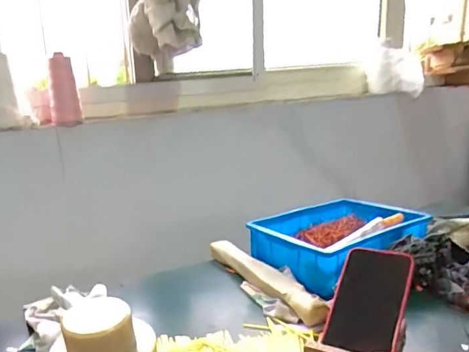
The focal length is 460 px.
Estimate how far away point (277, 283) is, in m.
0.776
